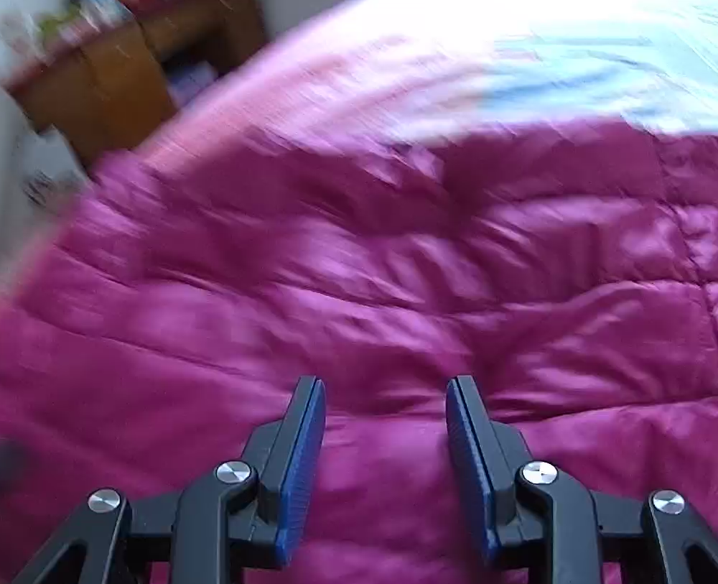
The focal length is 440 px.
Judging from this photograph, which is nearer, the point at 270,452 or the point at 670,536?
the point at 670,536

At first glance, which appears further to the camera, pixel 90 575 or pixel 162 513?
pixel 162 513

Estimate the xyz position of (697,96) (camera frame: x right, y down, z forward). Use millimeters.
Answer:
(325, -185, 303)

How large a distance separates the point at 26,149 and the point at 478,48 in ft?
5.53

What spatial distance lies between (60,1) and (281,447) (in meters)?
2.13

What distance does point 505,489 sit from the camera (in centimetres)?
7.3

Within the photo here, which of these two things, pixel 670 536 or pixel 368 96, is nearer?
pixel 670 536

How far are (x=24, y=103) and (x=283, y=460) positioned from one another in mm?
1847

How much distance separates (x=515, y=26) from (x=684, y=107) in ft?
1.05

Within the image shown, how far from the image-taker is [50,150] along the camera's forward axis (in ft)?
4.10

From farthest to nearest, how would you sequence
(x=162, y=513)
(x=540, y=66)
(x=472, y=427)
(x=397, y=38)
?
(x=397, y=38) > (x=540, y=66) > (x=472, y=427) > (x=162, y=513)

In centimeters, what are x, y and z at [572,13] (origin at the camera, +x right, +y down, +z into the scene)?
(33.3, -43.8, 53.8)

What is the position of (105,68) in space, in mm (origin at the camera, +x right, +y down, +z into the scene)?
(-818, -691, 1109)

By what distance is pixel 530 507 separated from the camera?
0.233ft

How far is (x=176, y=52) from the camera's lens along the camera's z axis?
1.50 m

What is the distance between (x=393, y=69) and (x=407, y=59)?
34mm

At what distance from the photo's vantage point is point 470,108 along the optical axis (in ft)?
1.18

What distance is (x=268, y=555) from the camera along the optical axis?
0.07 meters

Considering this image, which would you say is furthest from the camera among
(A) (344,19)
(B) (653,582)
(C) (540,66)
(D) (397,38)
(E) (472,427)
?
(A) (344,19)

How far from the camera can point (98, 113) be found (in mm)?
1155

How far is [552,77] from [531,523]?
0.44 m

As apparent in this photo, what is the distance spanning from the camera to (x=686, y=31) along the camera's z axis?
0.43m

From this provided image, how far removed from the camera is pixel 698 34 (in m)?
0.41
